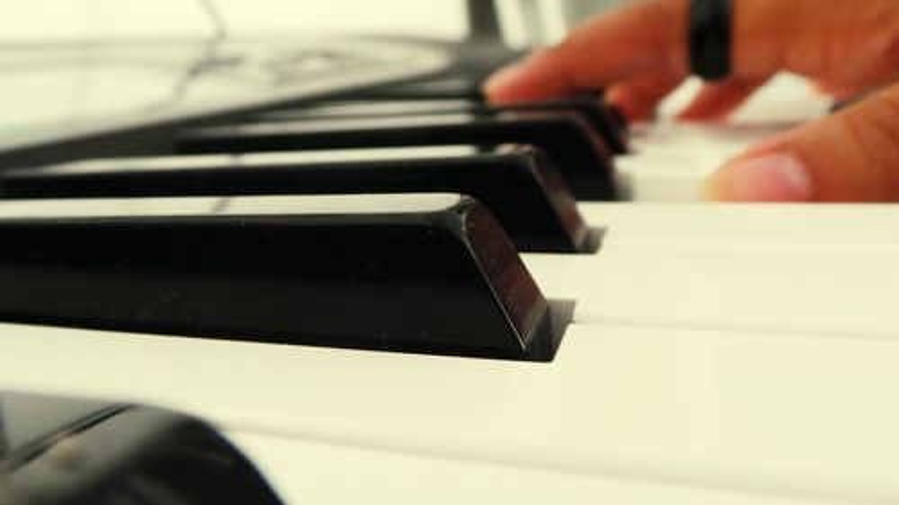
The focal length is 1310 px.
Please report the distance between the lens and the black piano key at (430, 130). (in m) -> 0.233 m
